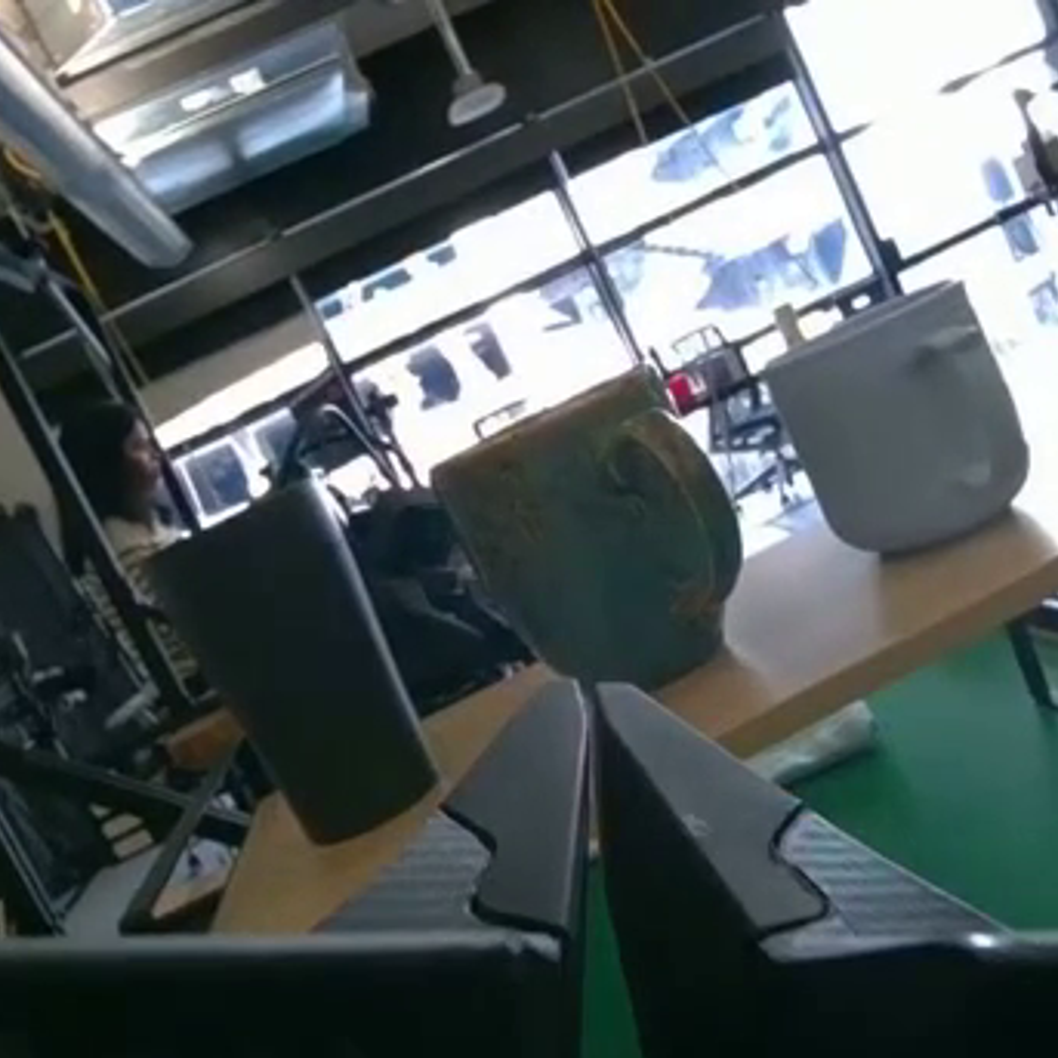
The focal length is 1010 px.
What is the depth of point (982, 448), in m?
0.374
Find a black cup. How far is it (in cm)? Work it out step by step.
Pixel: (257, 584)
Edges: (230, 708), (381, 630)
Apparent size = √((381 − 230)² + (708 − 630)²) = 170 px
Real size ≈ 6.7 cm
Distance from the camera = focal length × real size / apparent size = 1010 × 6.7 / 170 = 39.8 cm
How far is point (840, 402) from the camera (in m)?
0.377
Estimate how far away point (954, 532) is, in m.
0.389
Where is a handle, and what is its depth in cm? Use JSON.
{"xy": [655, 445], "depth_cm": 35.7}
